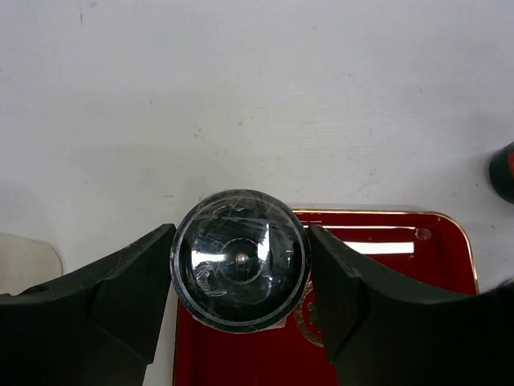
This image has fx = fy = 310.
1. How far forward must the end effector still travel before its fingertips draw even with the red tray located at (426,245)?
About 60 millimetres.
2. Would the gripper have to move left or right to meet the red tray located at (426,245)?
Right.
